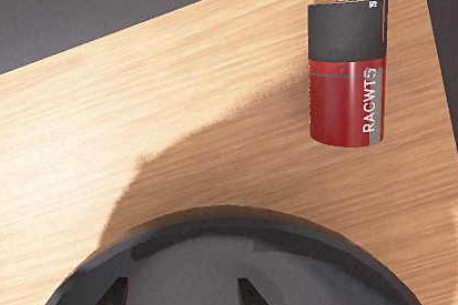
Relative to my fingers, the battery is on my right.
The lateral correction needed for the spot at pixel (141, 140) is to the left.
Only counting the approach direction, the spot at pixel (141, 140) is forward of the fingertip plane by 23 mm.
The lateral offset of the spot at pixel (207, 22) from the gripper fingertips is 10 mm to the right.
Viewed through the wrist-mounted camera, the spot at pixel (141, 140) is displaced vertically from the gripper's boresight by 53 mm up.
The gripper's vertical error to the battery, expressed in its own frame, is 87 mm up.
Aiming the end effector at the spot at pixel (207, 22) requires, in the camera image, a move up.
